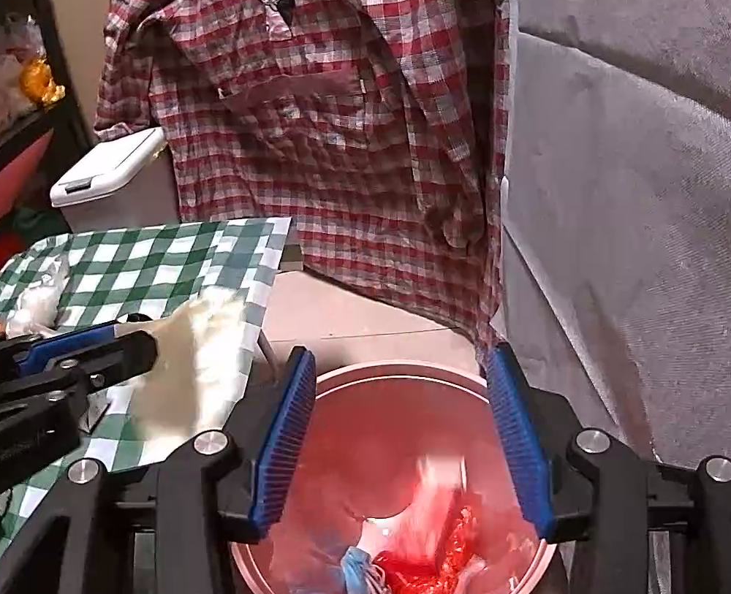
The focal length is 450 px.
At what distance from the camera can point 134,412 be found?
341 mm

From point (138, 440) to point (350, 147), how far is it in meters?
0.499

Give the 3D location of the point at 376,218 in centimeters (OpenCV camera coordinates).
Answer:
(1.9, -13.3, 75.8)

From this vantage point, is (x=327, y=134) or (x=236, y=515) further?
(x=327, y=134)

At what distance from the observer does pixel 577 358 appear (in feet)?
0.939

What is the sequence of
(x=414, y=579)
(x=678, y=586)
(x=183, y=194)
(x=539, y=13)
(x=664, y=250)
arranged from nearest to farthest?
1. (x=678, y=586)
2. (x=664, y=250)
3. (x=539, y=13)
4. (x=414, y=579)
5. (x=183, y=194)

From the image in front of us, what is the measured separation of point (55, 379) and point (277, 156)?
2.465ft

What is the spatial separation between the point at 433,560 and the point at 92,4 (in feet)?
3.560

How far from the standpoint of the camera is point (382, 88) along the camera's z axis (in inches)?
19.25

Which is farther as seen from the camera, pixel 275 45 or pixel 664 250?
pixel 275 45

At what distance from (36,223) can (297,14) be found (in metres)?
0.719

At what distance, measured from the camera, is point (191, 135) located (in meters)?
0.808

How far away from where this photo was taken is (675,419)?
0.158 metres

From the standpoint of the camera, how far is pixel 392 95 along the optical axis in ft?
1.607

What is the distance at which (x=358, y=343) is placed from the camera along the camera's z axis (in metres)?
0.798

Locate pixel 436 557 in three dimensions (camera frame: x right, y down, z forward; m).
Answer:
(0.075, 0.302, 0.450)

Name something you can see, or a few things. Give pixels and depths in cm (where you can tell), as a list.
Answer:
- blue face mask [360,574]: 44.1 cm
- tissue [203,362]
- bin [393,391]: 40.6 cm
- red wrapper [430,565]: 44.3 cm

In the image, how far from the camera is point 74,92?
75.5cm
